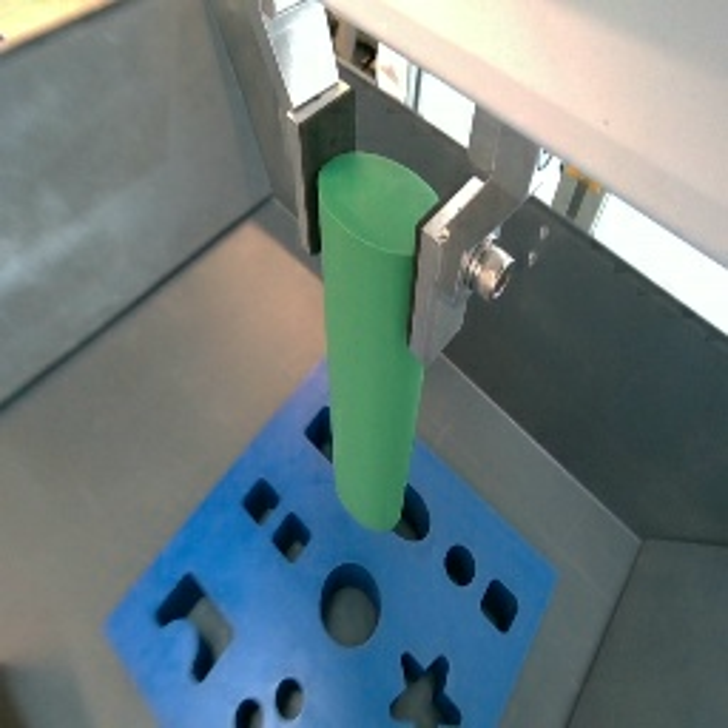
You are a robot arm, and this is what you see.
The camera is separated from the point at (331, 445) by 16.4 in.
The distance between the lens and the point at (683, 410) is 12.8 in.
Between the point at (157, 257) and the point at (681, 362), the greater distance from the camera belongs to the point at (157, 257).
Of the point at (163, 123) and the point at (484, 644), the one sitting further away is the point at (163, 123).
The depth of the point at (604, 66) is 2.4 in.
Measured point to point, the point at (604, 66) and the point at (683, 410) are 13.5 in apart.
